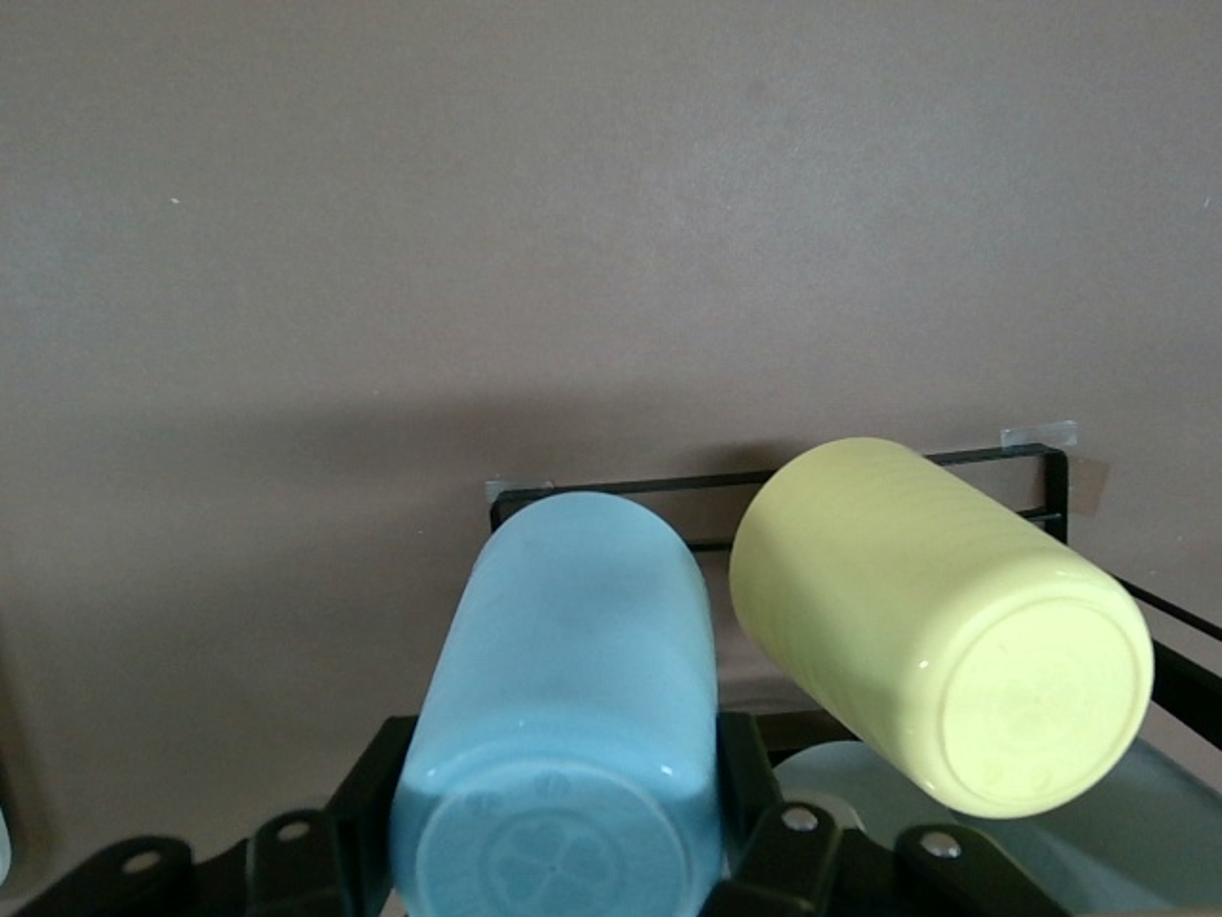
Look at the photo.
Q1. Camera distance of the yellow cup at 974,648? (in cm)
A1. 13.8 cm.

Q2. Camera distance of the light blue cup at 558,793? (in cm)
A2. 11.5 cm.

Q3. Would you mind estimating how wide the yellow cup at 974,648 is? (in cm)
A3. 5.9 cm.

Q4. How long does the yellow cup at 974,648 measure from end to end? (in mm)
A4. 106 mm.

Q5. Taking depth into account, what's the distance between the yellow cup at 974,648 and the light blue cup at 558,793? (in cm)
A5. 8.1 cm.

